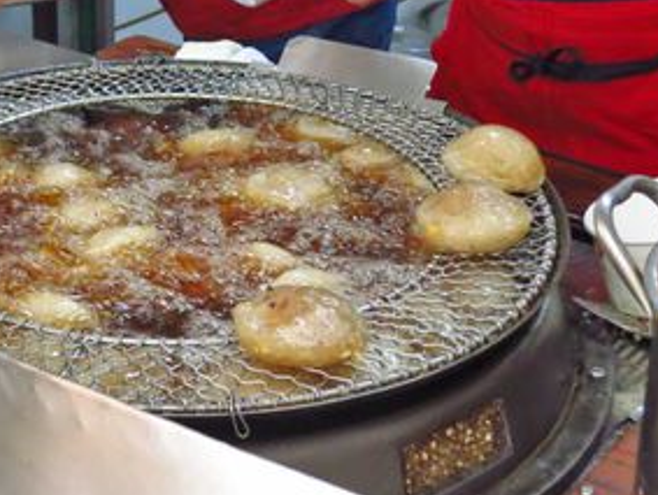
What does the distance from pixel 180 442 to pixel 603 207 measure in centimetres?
50

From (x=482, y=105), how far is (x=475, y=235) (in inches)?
35.9

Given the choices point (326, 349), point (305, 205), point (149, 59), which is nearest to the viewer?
point (326, 349)

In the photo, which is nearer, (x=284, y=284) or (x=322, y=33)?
(x=284, y=284)

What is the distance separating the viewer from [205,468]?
0.95m

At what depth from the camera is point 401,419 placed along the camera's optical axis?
52.6 inches

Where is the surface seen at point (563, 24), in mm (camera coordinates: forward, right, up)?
(2305, 362, 346)

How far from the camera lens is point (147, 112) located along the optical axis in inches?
73.5

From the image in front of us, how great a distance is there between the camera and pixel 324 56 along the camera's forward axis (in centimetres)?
209

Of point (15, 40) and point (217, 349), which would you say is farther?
point (15, 40)

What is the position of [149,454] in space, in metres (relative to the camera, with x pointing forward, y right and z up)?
(0.97, -0.12, -0.14)

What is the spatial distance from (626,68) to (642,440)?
3.74 ft

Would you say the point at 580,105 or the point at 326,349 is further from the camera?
the point at 580,105

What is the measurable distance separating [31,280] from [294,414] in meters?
0.36

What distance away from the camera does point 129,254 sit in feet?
5.10

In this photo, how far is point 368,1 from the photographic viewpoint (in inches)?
92.5

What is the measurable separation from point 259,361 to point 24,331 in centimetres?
22

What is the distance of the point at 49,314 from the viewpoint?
142 cm

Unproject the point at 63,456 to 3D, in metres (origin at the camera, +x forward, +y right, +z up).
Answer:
(1.03, -0.19, -0.15)

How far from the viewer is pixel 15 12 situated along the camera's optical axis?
13.3ft

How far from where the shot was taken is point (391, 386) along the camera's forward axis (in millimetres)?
1312

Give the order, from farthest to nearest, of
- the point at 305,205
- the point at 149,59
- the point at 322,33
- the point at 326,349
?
the point at 322,33, the point at 149,59, the point at 305,205, the point at 326,349

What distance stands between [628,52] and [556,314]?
2.87 feet
